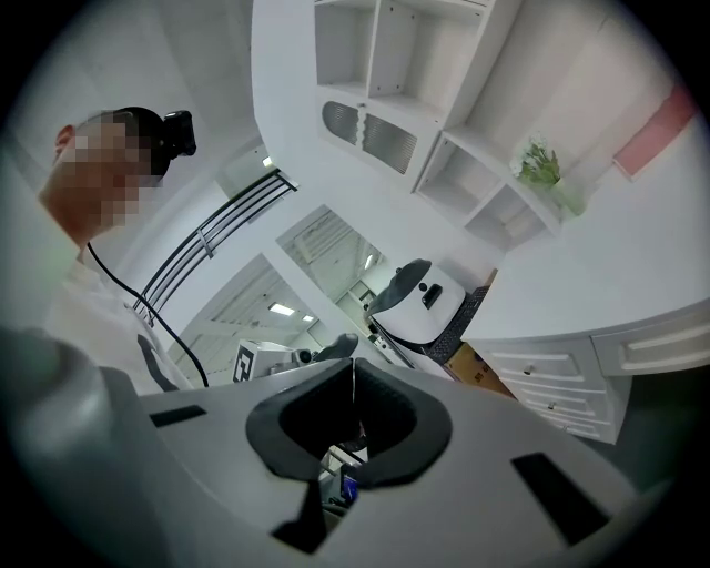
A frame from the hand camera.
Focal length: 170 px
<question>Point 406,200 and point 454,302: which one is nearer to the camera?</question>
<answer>point 454,302</answer>
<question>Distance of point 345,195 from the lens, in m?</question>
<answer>1.531</answer>
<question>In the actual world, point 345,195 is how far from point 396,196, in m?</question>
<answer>0.637</answer>
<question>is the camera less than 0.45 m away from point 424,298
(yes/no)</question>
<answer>No</answer>
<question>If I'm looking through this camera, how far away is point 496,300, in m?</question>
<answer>0.463</answer>
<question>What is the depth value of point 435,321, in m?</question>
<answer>0.858</answer>
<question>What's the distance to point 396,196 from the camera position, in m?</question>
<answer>1.083</answer>
